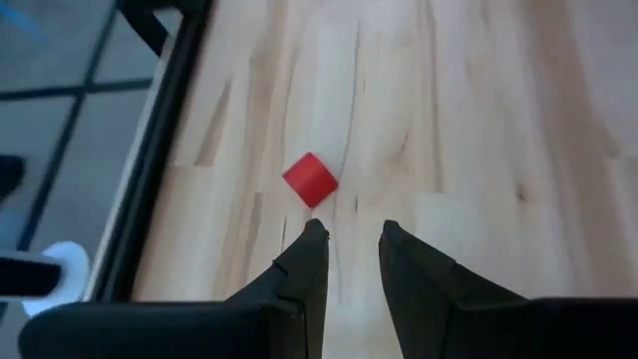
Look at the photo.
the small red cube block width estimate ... 0.034 metres.
